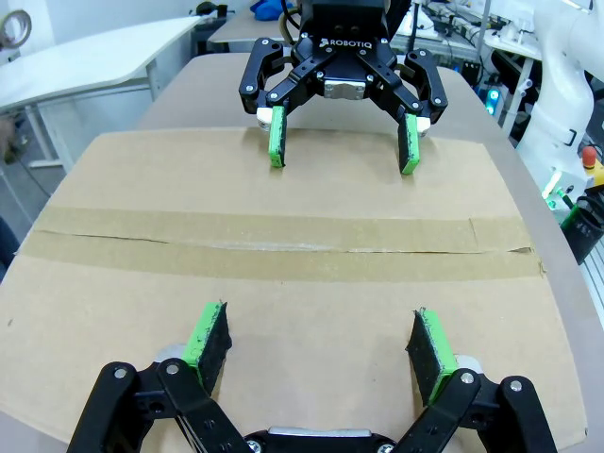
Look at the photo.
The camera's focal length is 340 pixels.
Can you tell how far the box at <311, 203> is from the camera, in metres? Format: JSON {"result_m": 0.213}
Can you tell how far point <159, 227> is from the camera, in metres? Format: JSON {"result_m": 0.199}
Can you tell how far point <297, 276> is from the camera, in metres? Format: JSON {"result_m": 0.176}
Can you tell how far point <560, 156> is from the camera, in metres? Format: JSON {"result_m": 0.489}
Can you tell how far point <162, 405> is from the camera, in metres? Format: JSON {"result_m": 0.093}
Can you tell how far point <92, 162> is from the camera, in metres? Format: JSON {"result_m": 0.244}
